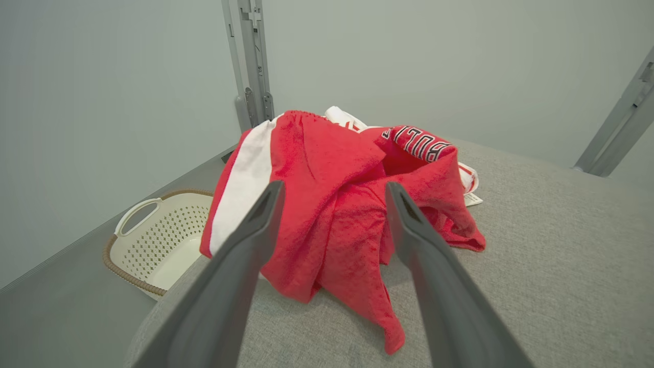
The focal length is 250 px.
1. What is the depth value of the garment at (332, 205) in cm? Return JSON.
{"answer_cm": 15.7}
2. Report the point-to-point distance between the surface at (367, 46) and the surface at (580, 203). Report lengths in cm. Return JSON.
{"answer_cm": 59.1}
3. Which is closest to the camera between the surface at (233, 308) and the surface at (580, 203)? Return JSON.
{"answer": "surface at (233, 308)"}
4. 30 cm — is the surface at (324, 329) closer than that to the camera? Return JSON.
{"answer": true}
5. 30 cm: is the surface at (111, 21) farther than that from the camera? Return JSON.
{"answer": true}
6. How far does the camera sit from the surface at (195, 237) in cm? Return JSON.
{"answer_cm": 65.9}
